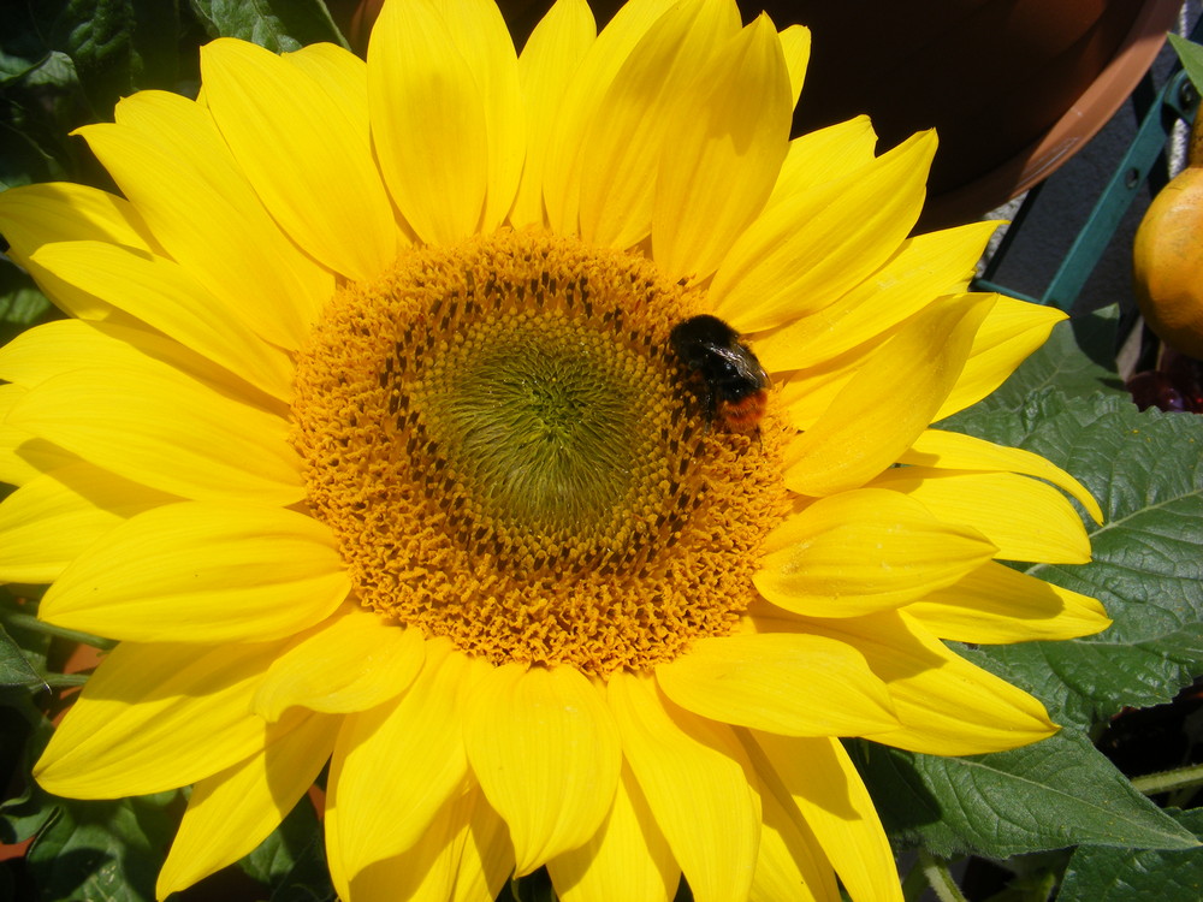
Prompt: how about the yellow sunflower petal at [202, 576], is it farther than 10 cm from the camera
Format: JSON
Response: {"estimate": true}

Prompt: Find the distance between the sunflower center disc at [532, 457] and the camera. I need it in centimetres. Format: JSON
Response: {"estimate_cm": 26.9}

Prompt: Find the depth of the bumblebee at [722, 372]. I need it in centimetres. Format: JSON
Response: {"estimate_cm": 26.7}

